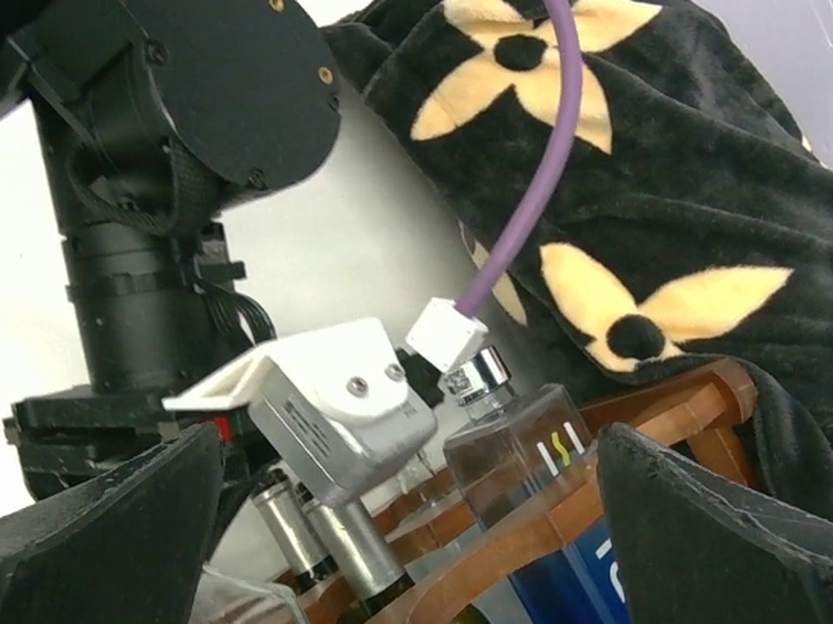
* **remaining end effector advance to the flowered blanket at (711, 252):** 8 in
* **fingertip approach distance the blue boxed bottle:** 4 in
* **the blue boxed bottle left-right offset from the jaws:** 2 in to the right
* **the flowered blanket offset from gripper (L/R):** 7 in to the right
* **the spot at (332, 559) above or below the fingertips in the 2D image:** below
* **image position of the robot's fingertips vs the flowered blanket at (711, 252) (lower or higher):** lower
